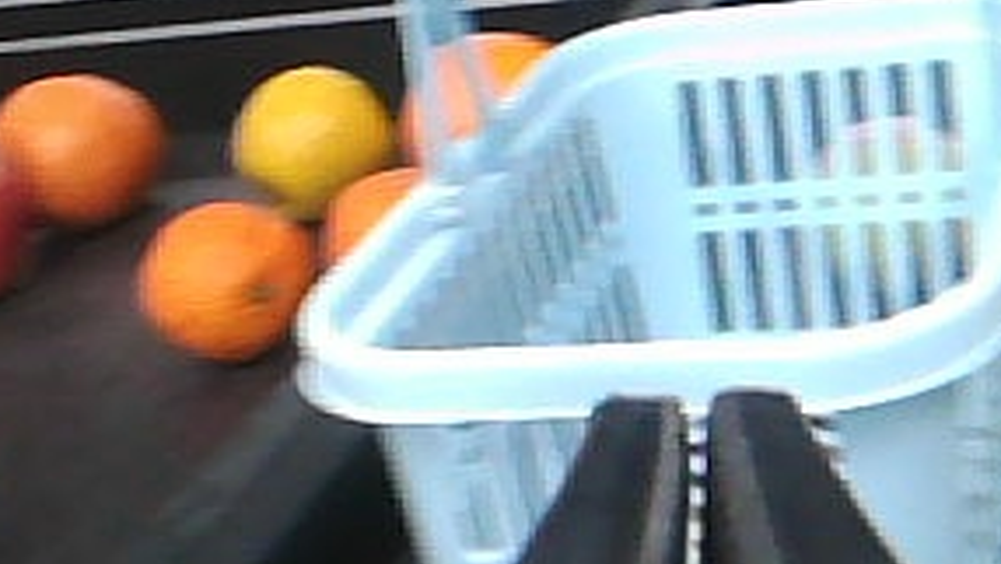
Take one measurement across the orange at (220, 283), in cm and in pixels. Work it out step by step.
True size ≈ 7.1 cm
Edge pixels: (188, 348), (258, 207)
Apparent size = √((258 − 188)² + (348 − 207)²) = 157 px
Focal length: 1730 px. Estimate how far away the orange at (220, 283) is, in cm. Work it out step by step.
Distance from the camera = focal length × true size ÷ apparent size = 1730 × 7.1 ÷ 157 = 78.2 cm
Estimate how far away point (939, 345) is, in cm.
41.3
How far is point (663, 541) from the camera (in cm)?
9.5
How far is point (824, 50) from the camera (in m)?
0.66
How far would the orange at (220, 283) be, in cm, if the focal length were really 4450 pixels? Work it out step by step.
Distance from the camera = focal length × true size ÷ apparent size = 4450 × 7.1 ÷ 157 = 201.2 cm
